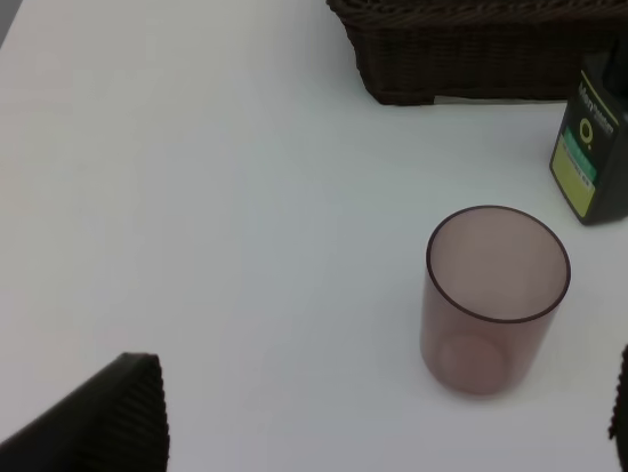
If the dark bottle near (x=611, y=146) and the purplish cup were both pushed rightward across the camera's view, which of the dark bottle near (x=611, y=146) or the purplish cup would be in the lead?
the dark bottle

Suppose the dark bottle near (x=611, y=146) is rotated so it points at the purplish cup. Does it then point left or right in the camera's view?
left

